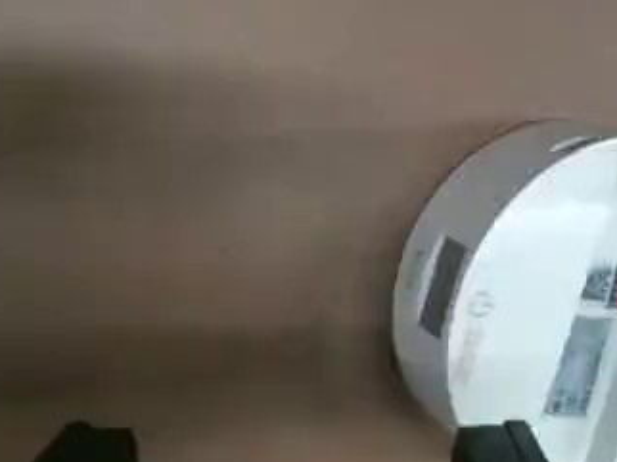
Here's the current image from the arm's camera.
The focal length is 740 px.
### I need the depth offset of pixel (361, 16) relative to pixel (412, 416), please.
-39 mm

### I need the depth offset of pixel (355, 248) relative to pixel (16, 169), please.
35 mm

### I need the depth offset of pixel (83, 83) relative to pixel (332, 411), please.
-47 mm

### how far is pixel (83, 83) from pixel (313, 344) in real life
101 mm

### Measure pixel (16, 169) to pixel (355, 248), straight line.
98 mm

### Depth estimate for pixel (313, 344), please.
230 mm

